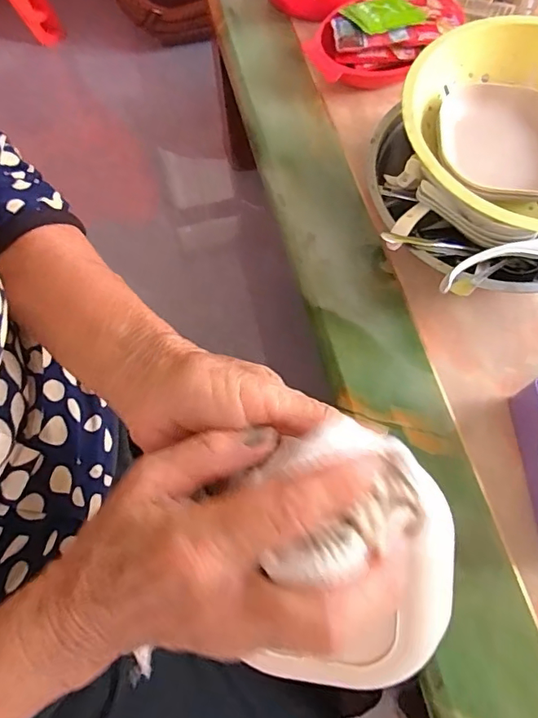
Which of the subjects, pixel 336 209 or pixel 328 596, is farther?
pixel 336 209

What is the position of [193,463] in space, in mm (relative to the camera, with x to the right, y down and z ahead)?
(-31, 42, 215)

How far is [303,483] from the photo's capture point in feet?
0.615

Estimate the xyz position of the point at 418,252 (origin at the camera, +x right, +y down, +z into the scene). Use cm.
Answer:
(14.1, -10.2, 45.8)

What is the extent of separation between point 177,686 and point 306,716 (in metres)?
0.129

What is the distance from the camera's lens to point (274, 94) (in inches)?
24.92

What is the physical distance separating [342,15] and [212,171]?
104.6 cm

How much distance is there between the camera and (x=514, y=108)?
48.2 cm

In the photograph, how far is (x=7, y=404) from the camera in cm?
27.3

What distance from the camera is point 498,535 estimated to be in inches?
17.41

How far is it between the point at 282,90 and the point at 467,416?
1.556 ft

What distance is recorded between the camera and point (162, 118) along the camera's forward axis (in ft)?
4.925

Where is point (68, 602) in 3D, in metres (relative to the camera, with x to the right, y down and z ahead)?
(-0.078, 0.093, 0.209)

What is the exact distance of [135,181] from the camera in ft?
5.317

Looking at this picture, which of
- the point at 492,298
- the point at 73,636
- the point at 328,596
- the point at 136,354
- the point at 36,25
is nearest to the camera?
the point at 328,596

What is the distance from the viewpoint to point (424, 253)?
0.457 m

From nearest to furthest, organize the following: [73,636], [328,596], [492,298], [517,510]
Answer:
[328,596] → [73,636] → [517,510] → [492,298]

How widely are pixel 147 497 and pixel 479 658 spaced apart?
0.347m

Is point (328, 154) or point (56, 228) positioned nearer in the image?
point (56, 228)

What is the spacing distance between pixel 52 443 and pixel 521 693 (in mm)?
395

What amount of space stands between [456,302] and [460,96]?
0.211 metres

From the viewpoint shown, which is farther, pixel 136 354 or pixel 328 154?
pixel 328 154

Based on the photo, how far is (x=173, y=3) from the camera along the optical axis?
1144mm
